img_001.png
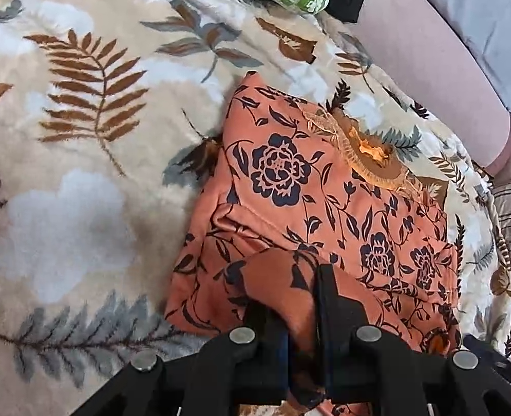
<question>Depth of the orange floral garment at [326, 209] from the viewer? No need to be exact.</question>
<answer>35 cm.</answer>
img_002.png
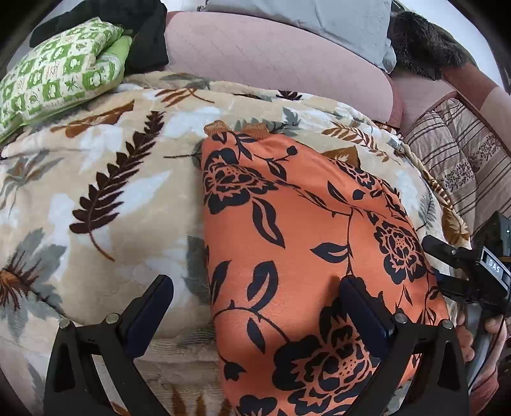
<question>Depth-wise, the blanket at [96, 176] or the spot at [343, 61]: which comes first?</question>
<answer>The blanket at [96, 176].</answer>
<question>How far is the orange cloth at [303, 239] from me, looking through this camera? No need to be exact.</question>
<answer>12 cm.</answer>
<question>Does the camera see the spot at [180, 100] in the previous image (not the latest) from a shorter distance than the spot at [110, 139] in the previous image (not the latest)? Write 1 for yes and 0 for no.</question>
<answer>0</answer>
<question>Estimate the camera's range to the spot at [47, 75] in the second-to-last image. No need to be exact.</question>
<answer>23 cm.</answer>
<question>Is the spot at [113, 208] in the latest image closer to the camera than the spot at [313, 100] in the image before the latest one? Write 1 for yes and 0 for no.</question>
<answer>1</answer>
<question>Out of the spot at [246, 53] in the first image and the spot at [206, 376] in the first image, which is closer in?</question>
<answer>The spot at [206, 376] in the first image.</answer>
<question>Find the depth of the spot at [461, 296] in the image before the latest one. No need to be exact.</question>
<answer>50 cm.</answer>
